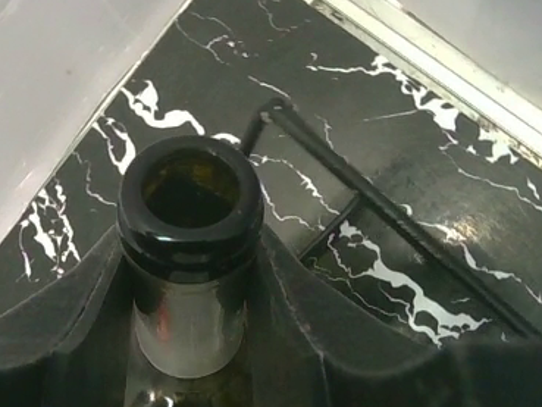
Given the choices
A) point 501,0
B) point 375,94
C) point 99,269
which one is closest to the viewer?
point 99,269

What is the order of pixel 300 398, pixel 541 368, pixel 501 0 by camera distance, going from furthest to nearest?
1. pixel 501 0
2. pixel 300 398
3. pixel 541 368

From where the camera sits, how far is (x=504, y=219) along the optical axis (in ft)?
1.09

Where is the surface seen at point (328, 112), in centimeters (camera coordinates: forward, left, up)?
(36.3, -3.5, 5.7)

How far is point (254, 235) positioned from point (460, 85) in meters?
0.27

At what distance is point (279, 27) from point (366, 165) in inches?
4.26

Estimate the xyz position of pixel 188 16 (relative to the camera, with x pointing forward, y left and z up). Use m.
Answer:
(0.396, 0.058, 0.132)

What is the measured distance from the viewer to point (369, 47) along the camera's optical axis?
0.36 meters

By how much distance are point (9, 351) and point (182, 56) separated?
0.35 meters

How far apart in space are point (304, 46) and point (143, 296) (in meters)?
0.28

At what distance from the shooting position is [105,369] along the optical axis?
0.278ft

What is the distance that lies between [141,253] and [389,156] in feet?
0.87

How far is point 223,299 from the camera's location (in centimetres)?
11.9

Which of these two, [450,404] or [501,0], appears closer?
[450,404]

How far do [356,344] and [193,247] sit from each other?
38mm

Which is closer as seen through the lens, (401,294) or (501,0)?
(501,0)

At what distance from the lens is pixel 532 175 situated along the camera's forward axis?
330mm

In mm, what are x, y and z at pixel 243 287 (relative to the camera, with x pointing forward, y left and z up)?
(124, 6, -18)

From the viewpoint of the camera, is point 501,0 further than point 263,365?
Yes

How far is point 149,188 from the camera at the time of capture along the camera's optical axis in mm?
112

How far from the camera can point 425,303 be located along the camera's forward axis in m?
0.34

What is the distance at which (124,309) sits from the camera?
10.5 cm

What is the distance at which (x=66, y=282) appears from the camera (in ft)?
0.32
